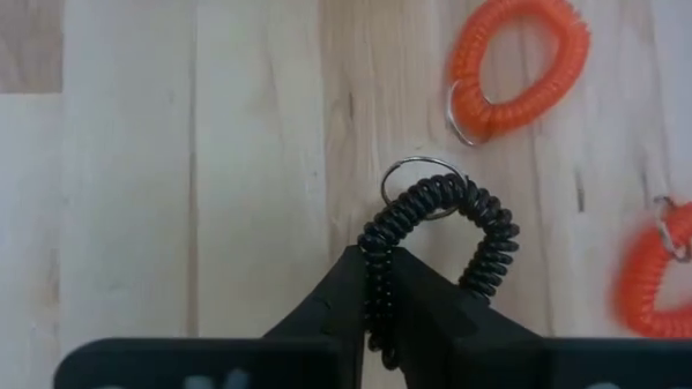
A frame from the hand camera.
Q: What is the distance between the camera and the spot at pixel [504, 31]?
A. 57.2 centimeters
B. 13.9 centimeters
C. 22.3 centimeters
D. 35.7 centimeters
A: B
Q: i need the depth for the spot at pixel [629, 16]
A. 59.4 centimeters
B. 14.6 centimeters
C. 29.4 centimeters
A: B
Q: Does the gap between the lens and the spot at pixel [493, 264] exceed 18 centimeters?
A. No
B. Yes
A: A
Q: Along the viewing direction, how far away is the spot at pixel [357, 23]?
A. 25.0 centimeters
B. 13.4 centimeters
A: B
